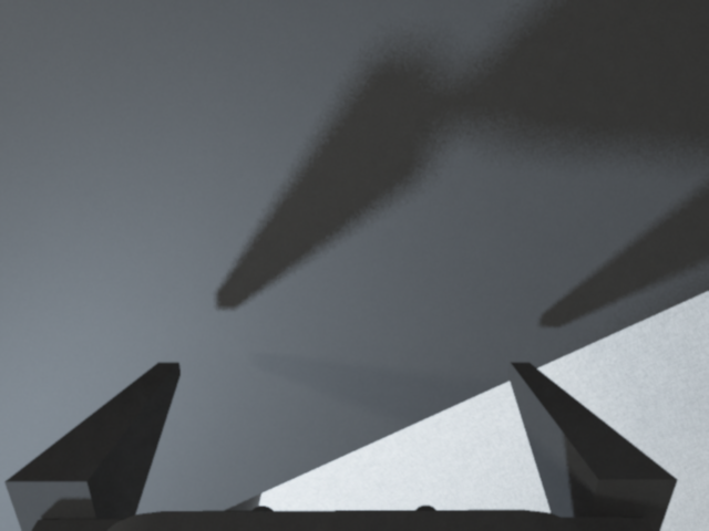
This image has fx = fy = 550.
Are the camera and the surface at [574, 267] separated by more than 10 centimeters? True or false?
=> True.
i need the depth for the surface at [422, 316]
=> 18.9 centimeters.
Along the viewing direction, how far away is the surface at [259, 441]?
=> 21.6 centimeters.
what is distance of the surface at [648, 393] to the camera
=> 131.6 centimeters.
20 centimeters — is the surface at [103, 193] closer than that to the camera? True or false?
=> True.
